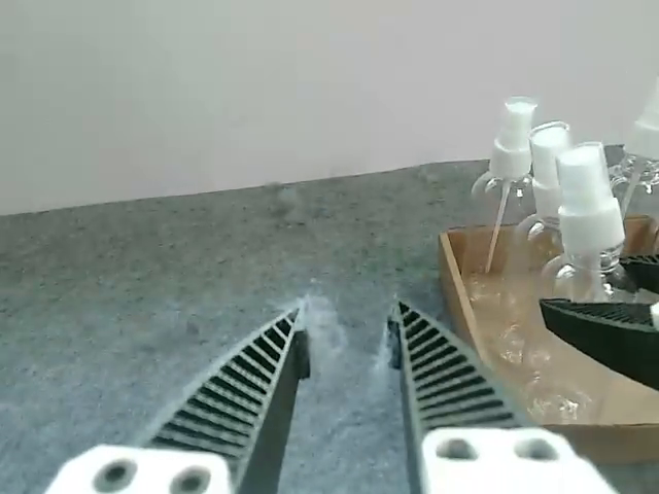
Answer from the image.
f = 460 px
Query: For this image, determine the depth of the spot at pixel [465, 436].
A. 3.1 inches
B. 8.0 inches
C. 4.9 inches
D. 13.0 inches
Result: A
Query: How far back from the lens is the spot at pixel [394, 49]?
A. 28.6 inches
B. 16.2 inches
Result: B
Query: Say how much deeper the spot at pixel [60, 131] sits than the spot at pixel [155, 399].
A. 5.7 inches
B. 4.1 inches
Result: A
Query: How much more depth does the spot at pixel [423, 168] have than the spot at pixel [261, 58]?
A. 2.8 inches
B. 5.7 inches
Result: A
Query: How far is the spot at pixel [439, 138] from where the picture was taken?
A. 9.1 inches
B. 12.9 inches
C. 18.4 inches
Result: C
